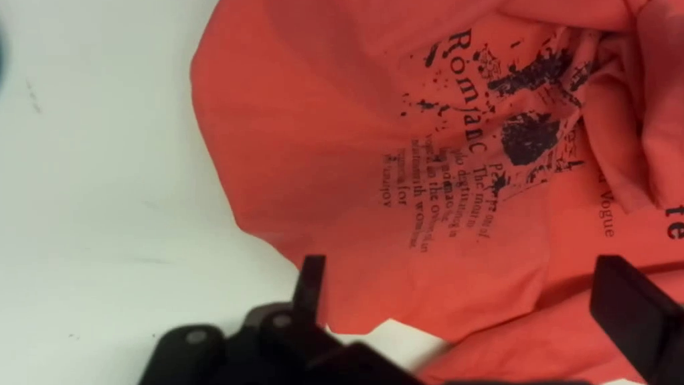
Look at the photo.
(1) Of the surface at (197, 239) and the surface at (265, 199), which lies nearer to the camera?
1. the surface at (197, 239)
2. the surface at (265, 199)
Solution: 2. the surface at (265, 199)
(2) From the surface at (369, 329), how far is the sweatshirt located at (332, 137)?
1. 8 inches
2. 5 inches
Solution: 2. 5 inches
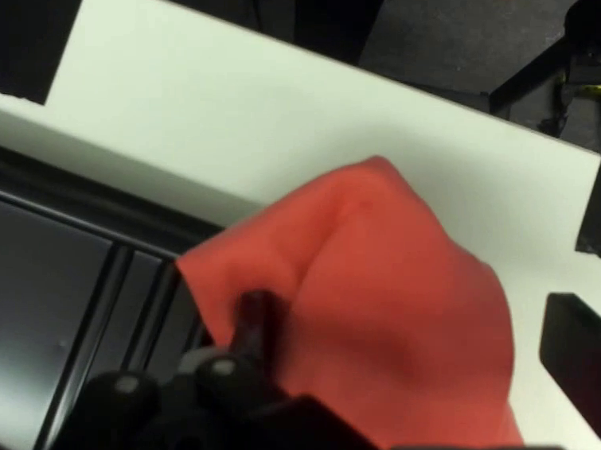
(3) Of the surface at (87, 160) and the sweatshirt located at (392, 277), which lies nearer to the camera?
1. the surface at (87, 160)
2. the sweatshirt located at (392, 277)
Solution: 2. the sweatshirt located at (392, 277)
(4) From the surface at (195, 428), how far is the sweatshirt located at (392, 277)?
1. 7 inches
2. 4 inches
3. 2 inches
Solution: 3. 2 inches
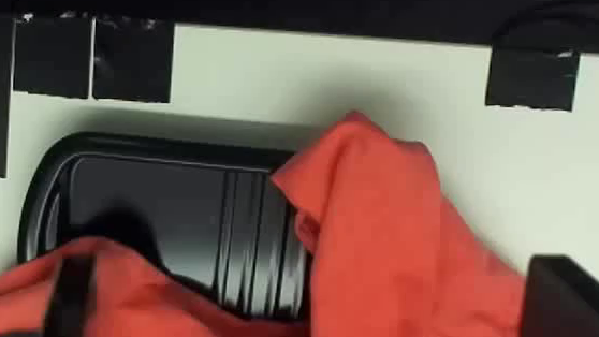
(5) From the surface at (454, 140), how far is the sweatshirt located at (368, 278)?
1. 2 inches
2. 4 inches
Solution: 2. 4 inches
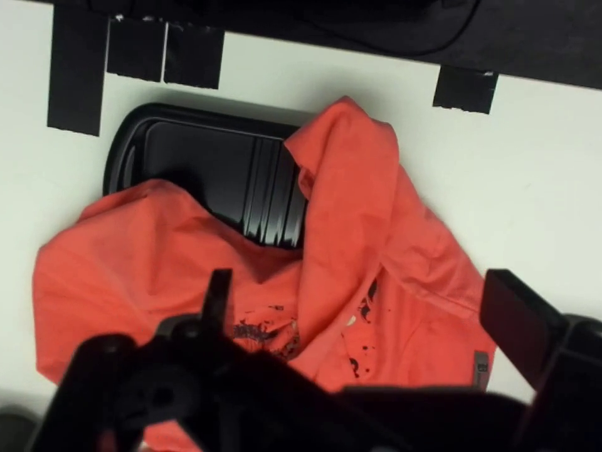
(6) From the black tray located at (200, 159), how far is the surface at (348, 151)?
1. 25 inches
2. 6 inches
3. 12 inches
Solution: 2. 6 inches
